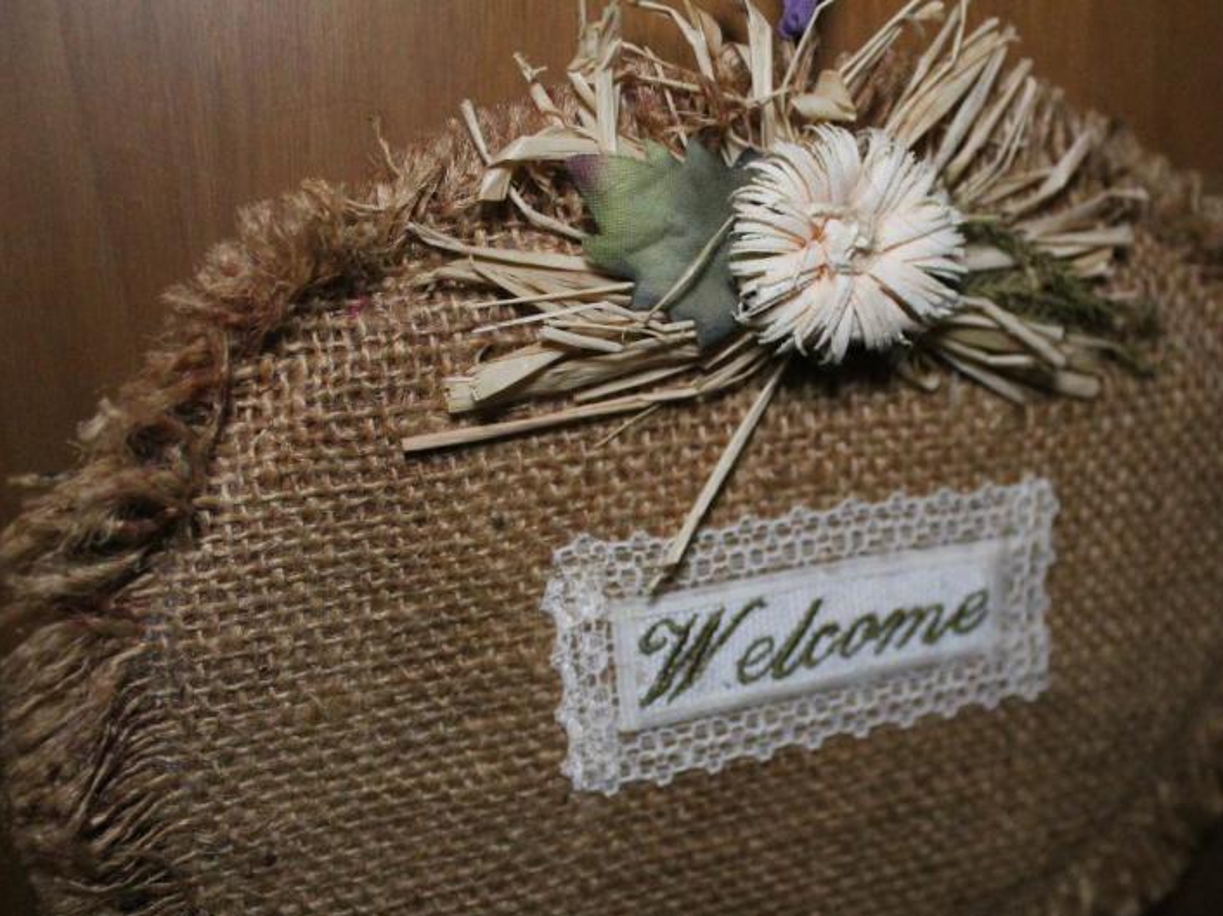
At what distance from the camera does the oval burlap shape appear? Measure in cm. Number only. Answer: 26.9
Kindly provide the distance between the oval burlap shape at (425,748) and the white straw flower at (844,245). Measure in cm. Number only. Answer: 9.6
What depth would a depth sensor at the camera report for the surface at (170,409)? Measure in cm. Number only. Answer: 24.2
